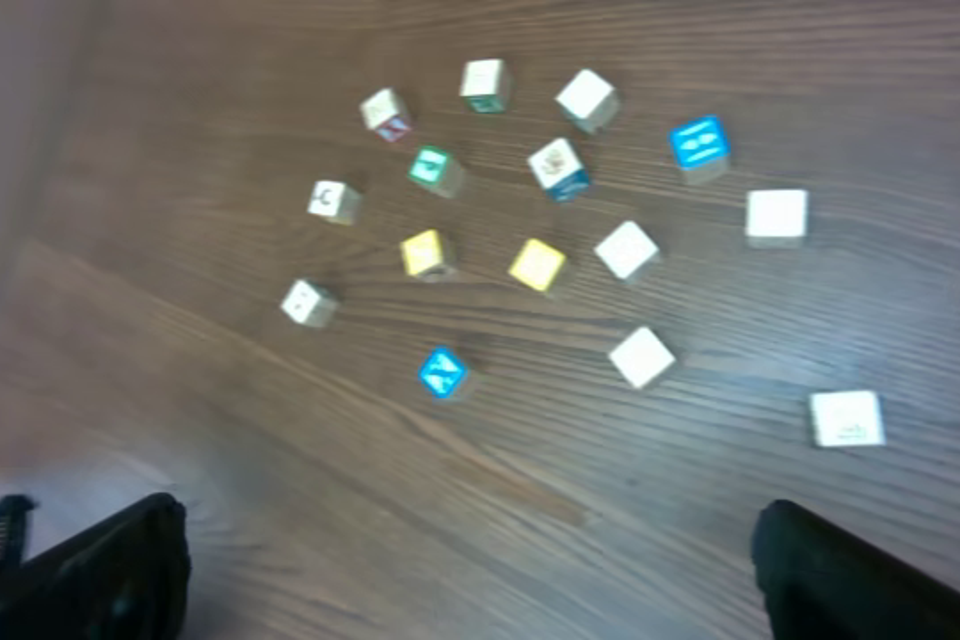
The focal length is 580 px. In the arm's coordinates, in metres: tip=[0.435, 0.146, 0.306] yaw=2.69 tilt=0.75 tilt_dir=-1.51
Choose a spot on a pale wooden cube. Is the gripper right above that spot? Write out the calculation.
Pale wooden cube: at (847, 409)
Where the gripper would land: (684, 461)
Error right in the picture: about 0.091 m
Error up in the picture: about 0.030 m
Picture right, in the arm's axes = (cos(yaw), sin(yaw)) = (cos(2.69), sin(2.69)) = (-0.900, 0.436)
Picture up, in the arm's axes = (-sin(yaw), cos(yaw)) = (-0.436, -0.900)
Move = error right * picture right + error up * picture up = 0.091 * (-0.900, 0.436) + 0.030 * (-0.436, -0.900) = (-0.095, 0.013) m
New position = tip + move = (0.435, 0.146) + (-0.095, 0.013) = (0.340, 0.159) m
Distance to move = sqrt((-0.095)^2 + 0.013^2) = 0.096 m
Lined up (within 0.02 m)? 0.096 >= 0.02, so no
